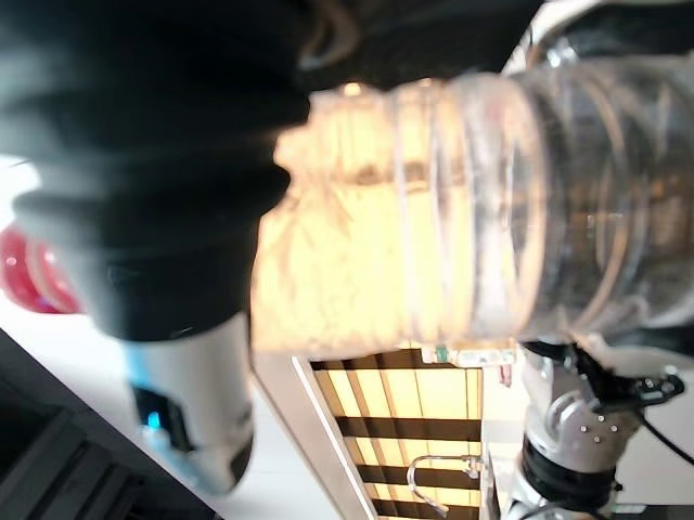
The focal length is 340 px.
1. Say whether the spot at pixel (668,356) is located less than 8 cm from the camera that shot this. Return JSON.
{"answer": false}
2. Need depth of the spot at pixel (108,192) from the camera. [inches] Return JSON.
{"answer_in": 2.4}
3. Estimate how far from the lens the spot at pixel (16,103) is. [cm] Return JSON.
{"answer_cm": 5.2}
